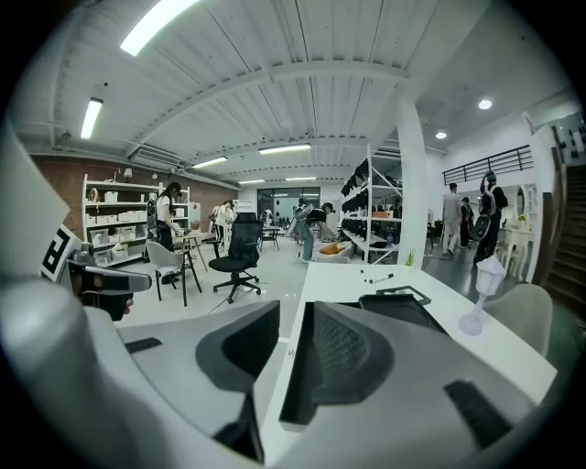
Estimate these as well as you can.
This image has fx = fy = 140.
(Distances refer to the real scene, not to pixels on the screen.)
point-to-point distance point (320, 120)–point (328, 181)	2.83 metres
far object point (328, 181) vs point (360, 241)	Point (328, 181)
d_depth(point (212, 160), point (320, 120))	0.96 metres
point (214, 136)-point (409, 229) closer to camera	Point (409, 229)
point (284, 158) z distance from camera	4.23 metres
